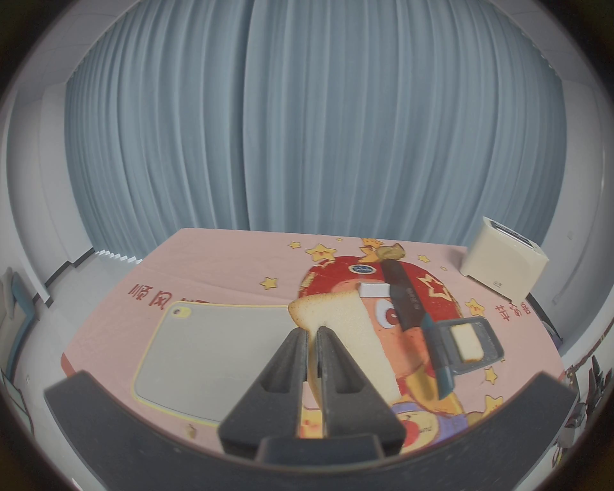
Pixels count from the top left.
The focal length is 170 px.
What's the distance to the cutting board at (211, 359) from the camera position? In millimeters, please. Format: JSON
Answer:
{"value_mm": 197}
What is the depth value of point (240, 357)? In millimeters, please. Format: JSON
Answer:
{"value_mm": 207}
Between point (244, 291) and point (422, 338), which is at greater depth? Format: JSON
Answer:
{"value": "point (244, 291)"}
If I'm looking through this camera, how far away is point (373, 267)? In millimeters, please. Format: JSON
Answer:
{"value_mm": 402}
Estimate, in the real 3D scene, the distance from point (240, 357) to the cutting board at (211, 359). In millimeters, please. Format: JSON
Answer:
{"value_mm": 45}
the depth at point (203, 356)? In millimeters, please. Format: JSON
Answer:
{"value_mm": 198}
